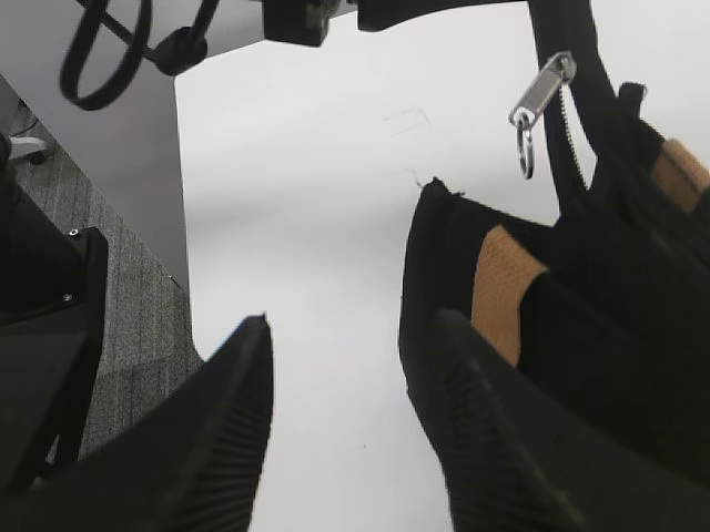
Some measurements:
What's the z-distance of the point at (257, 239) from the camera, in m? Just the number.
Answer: 0.467
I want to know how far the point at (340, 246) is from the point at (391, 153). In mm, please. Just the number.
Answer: 109
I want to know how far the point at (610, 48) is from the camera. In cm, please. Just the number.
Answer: 50.5
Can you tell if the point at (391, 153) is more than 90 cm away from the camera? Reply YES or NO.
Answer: NO
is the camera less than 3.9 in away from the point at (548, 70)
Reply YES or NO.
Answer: NO
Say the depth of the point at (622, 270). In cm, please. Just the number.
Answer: 18.2
